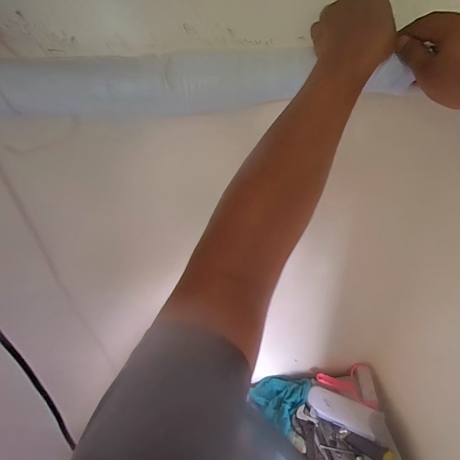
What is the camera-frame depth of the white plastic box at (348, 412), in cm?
75.1
